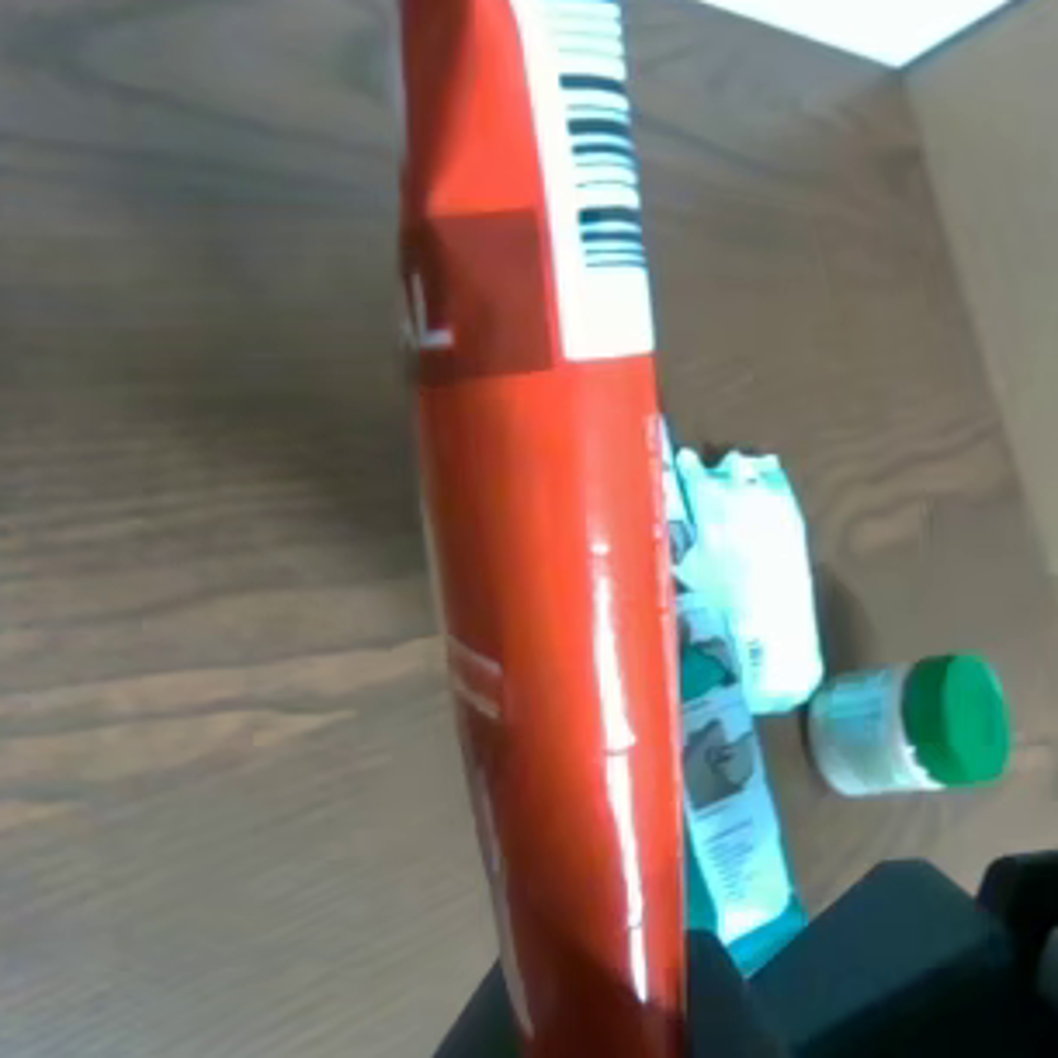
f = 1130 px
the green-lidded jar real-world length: 10.2 cm.
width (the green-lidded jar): 6.1 cm.
